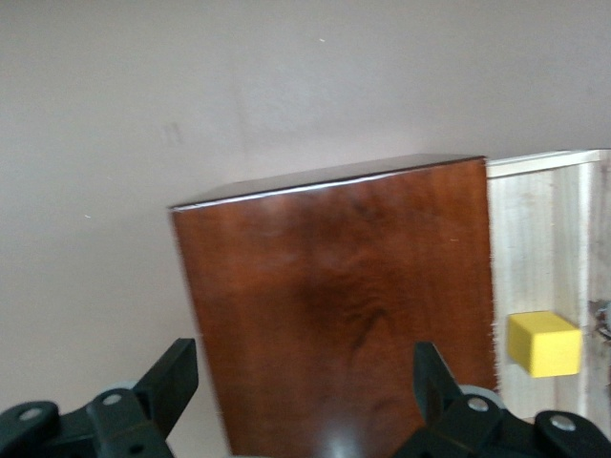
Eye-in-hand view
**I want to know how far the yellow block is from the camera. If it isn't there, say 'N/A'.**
approx. 372 mm

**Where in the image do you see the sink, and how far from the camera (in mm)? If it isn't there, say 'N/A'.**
N/A

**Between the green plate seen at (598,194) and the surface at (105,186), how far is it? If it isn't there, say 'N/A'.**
N/A

